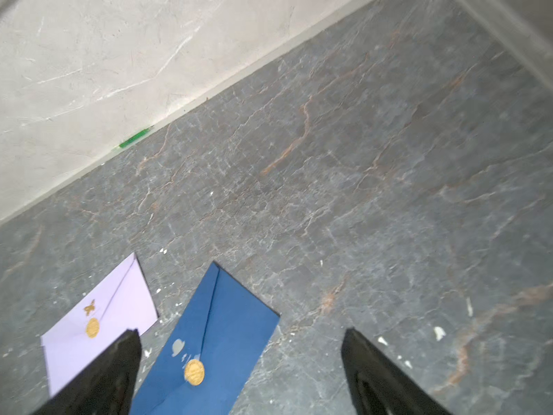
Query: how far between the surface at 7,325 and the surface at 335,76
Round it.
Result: about 69 cm
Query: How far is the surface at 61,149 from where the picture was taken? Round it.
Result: about 39 cm
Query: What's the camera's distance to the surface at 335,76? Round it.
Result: about 33 cm
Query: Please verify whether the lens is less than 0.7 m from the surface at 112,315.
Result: yes
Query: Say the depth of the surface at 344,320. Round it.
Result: about 25 cm
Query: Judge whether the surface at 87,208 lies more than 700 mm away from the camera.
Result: no
